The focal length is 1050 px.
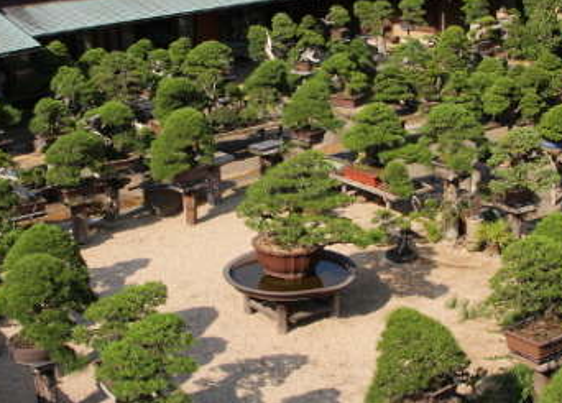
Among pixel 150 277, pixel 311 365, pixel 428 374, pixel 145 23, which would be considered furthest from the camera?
pixel 145 23

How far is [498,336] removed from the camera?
1281 centimetres

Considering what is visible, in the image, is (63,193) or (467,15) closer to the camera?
(63,193)

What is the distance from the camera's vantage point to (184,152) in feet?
52.8

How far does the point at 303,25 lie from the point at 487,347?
47.7ft

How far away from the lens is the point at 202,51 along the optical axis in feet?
67.8

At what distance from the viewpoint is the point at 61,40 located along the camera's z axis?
2346cm

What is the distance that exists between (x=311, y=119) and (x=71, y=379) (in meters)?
7.31

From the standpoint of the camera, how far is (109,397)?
37.7 feet

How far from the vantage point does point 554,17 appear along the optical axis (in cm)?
2496

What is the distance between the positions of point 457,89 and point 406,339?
1099 cm

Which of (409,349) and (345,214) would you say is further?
(345,214)

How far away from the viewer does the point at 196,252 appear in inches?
605

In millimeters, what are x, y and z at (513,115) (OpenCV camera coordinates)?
(4455, -1640, 20159)

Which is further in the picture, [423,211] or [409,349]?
[423,211]

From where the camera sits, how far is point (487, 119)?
777 inches

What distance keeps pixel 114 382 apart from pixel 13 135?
12.9 metres

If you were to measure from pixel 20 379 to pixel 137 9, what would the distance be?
514 inches

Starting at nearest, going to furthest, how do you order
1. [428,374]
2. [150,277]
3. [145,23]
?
[428,374]
[150,277]
[145,23]

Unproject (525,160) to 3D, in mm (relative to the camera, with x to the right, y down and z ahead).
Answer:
(3631, -613, 15671)

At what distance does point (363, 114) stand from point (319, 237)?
3.53 metres

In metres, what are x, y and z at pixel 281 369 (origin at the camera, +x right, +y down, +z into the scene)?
(0.01, 1.90, 12.03)

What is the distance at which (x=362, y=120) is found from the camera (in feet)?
51.8
